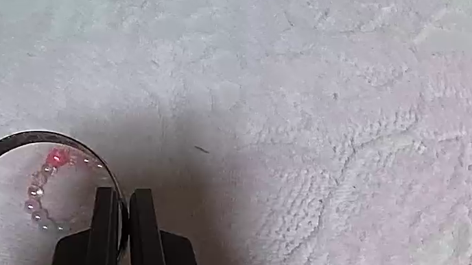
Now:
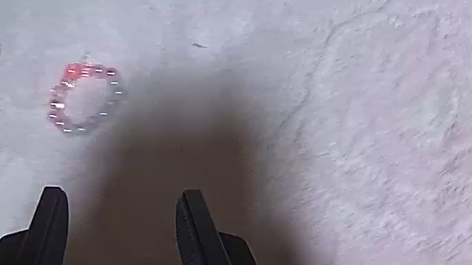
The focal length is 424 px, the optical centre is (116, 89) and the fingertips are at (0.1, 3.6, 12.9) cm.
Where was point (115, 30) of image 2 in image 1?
[108, 114]
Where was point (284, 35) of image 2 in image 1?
[299, 152]
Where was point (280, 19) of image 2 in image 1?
[297, 131]
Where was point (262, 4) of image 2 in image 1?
[277, 110]
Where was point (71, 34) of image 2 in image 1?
[58, 111]
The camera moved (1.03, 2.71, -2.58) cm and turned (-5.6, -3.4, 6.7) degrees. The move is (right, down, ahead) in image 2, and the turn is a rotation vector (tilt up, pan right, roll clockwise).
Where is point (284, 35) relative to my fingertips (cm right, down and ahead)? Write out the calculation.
Match in image 1: (299, 152)
Lens distortion: too large to triangulate
Depth by eye: about 19.7 cm
Right of the camera: about 8.3 cm
Down from the camera: about -2.6 cm
From the fingertips = (right, down, depth) - fingertips = (8.3, -2.6, 19.7) - (0.1, 3.6, 12.9) = (8.2, -6.2, 6.8) cm
Is that point where the fingertips would close? no
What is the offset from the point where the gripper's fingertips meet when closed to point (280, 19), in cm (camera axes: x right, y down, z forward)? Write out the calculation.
Match in image 1: (297, 131)
Lens distortion: large, but it has little effect on this depth
Corrected for the turn = (297, 131) rotated by (5.6, 3.4, -6.7) degrees = (328, 67)
Shift in x = 328 - 280 = 48 px
Pixels from centre = 328 - 116 = 212 px
Depth = (focal length * move right - pixels from centre * move ahead) / shift = (424 * 1.03 - 212 * (-2.58)) / 48 = (436.72 - (-546.96)) / 48 = 983.68 / 48 = 20.5 cm
Right of the camera: about 8.5 cm
Down from the camera: about -3.6 cm
From the fingertips = (right, down, depth) - fingertips = (8.5, -3.6, 20.5) - (0.1, 3.6, 12.9) = (8.4, -7.2, 7.6) cm
Is that point where the fingertips would close? no
